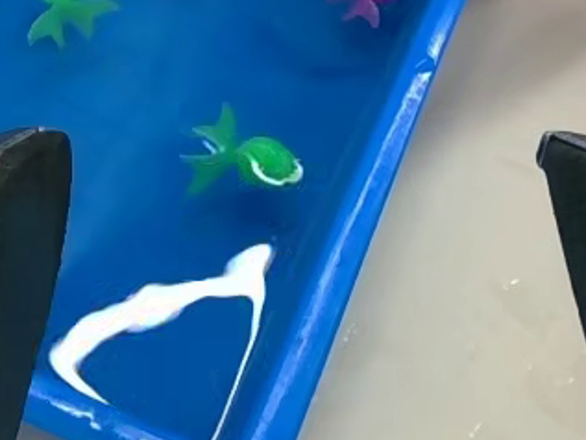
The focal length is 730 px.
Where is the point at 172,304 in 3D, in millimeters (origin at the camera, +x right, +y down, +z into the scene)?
(-36, 25, 218)

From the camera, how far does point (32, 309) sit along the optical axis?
8.0cm

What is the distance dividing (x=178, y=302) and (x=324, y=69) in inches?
4.40

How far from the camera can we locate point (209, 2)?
0.288 m

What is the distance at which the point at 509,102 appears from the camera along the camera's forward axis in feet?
0.994

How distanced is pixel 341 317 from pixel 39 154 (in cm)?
10.8

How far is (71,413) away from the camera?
0.153 metres

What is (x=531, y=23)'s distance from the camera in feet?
1.098

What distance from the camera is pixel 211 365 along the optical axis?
0.215 m

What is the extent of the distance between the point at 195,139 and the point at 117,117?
0.028 m

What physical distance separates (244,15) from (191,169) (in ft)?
0.267

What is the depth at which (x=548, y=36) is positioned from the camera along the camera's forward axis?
33.2 cm

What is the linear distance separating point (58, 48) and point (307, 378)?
163 millimetres

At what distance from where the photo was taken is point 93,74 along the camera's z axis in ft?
0.843

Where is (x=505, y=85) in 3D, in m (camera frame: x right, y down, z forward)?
(0.090, -0.057, 0.307)

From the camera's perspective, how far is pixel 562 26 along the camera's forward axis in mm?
338

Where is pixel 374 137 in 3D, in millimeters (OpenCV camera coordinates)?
(22, -23, 198)

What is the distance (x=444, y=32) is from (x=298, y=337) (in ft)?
0.351
